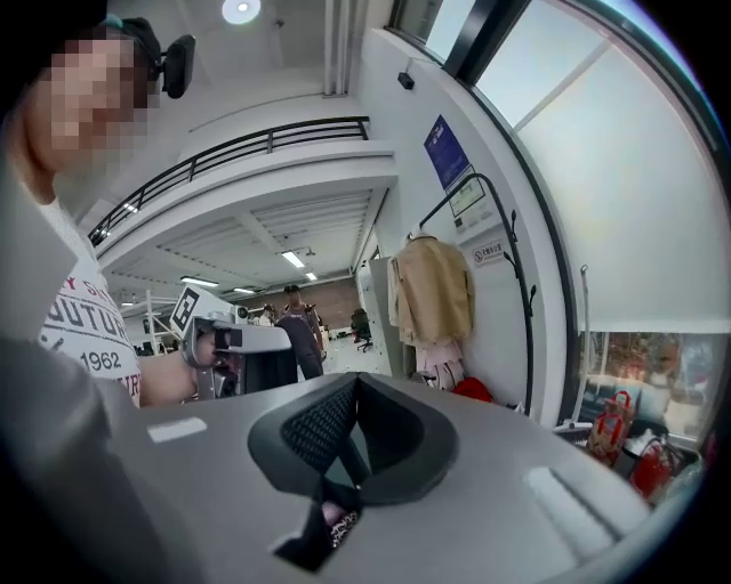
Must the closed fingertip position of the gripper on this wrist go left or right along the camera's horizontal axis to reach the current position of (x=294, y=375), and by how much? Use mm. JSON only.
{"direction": "left", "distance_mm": 75}

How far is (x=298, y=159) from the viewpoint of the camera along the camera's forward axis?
1529 mm

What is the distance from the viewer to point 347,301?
614.8cm

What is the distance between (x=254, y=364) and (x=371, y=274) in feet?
6.54

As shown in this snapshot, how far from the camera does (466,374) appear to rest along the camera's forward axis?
126.2 centimetres

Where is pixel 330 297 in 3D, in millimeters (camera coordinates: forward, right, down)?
(6140, -1166, 283)

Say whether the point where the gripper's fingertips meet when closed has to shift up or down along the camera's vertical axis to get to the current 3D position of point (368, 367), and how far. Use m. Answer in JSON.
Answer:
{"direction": "down", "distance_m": 1.687}

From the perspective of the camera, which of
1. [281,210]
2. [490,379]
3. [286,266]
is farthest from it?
[286,266]

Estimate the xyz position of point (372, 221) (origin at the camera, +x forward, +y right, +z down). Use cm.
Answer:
(307.5, 18.4, -125.6)

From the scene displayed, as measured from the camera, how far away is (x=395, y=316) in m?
1.26

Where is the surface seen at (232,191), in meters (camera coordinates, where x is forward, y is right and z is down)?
(1.508, -1.466, -1.107)

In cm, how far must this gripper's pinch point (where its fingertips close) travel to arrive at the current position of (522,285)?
74.0

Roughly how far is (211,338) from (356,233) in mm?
4023

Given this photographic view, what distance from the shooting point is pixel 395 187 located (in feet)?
6.23

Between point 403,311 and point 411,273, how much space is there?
0.874ft

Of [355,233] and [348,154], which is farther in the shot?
[355,233]

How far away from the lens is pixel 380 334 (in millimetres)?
2233

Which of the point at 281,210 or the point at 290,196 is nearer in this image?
the point at 290,196

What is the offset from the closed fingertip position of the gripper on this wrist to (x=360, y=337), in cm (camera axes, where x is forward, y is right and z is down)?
(503.2, -7.4, 140.6)

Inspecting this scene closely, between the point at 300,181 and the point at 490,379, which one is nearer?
the point at 490,379

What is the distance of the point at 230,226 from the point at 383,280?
261.5cm

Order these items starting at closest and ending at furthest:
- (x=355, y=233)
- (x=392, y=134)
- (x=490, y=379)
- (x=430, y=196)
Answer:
(x=490, y=379) < (x=430, y=196) < (x=392, y=134) < (x=355, y=233)

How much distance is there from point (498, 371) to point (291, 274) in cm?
635.2

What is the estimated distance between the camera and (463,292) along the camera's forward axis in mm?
1078

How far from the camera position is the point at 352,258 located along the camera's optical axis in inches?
231.39

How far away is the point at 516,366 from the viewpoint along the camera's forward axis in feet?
2.51

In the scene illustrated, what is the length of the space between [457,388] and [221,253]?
15.007ft
